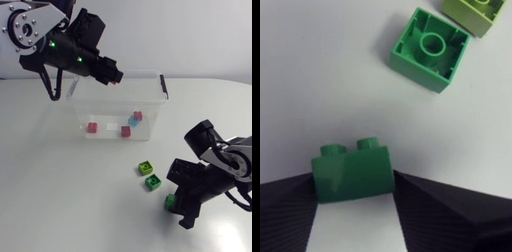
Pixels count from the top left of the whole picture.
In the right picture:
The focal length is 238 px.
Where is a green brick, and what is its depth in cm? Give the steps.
Location: (352, 171)
Opposite edges: (314, 177), (390, 163)
Apparent size = sqrt((390 - 314)^2 + (177 - 163)^2) = 77 px
Physical size ≈ 4.0 cm
Distance from the camera = focal length * physical size / apparent size = 238 * 4.0 / 77 = 12.4 cm
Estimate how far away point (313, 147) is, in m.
0.125
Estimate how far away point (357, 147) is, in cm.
12.7
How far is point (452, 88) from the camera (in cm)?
12.7
